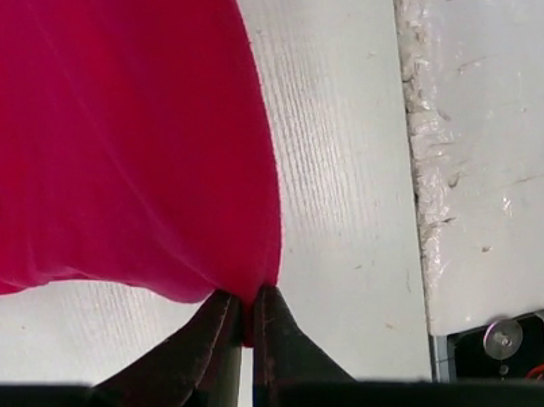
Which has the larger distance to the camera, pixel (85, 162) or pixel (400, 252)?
Pixel (400, 252)
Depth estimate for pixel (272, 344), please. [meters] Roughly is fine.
About 0.10m
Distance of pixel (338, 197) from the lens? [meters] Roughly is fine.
About 0.32m
